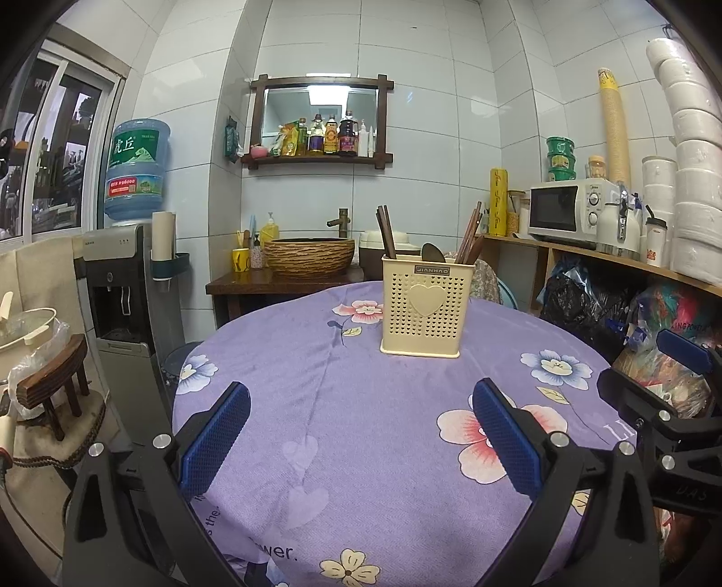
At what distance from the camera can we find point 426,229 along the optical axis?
4.744ft

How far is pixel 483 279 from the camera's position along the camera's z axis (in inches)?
41.47

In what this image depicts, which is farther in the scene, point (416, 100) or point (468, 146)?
point (468, 146)

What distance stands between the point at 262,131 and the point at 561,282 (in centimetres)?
155.0

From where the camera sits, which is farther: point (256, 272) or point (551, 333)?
point (256, 272)

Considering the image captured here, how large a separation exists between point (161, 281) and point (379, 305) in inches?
29.32

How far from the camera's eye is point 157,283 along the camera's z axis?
0.772 metres

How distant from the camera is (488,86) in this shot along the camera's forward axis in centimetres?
121.7

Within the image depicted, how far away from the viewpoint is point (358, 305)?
2.253 ft

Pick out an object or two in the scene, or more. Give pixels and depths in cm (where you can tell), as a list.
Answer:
- purple flowered cloth [361,407]: 31.0 cm
- microwave [568,210]: 81.9 cm
- basin sink [309,255]: 99.0 cm
- water dispenser [121,289]
- cream perforated utensil holder [423,306]: 41.7 cm
- small wooden stool [50,384]

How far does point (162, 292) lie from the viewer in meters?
0.837

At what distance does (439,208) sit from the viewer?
4.660ft

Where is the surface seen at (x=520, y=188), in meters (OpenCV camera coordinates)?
(0.866, -0.626, 1.234)

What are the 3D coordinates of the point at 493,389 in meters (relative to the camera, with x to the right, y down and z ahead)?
(0.051, 0.034, 0.095)

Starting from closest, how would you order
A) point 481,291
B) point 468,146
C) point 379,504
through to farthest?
point 379,504, point 481,291, point 468,146

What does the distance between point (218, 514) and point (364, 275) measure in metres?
0.948

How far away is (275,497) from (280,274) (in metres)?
0.961

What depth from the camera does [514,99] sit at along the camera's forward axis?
3.564ft
